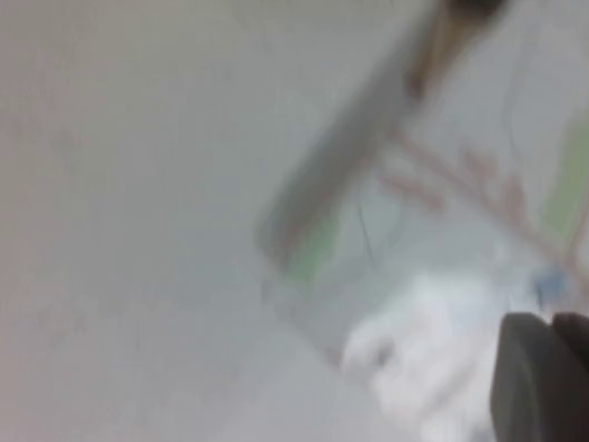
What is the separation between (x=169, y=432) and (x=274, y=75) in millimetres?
142

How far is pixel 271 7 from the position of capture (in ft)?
0.70

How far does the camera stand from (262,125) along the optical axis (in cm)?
22.3

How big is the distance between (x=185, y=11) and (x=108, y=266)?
93 millimetres

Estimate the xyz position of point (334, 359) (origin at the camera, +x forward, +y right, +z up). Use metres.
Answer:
(0.241, 0.014, -0.050)

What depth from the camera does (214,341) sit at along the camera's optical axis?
0.24 m

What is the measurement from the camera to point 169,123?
225mm

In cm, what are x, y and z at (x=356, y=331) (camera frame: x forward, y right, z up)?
(23.4, 2.2, -3.9)

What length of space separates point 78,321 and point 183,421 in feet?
0.18

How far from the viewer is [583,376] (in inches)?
3.53

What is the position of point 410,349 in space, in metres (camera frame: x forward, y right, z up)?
(0.233, 0.040, -0.044)

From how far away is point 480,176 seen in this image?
0.689 feet

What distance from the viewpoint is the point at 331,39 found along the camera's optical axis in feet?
0.70

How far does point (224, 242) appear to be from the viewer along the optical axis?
23.4 centimetres

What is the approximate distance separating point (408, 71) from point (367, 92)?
0.046 feet

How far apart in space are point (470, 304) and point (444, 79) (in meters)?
0.07

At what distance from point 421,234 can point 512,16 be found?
71 mm

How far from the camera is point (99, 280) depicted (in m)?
0.24
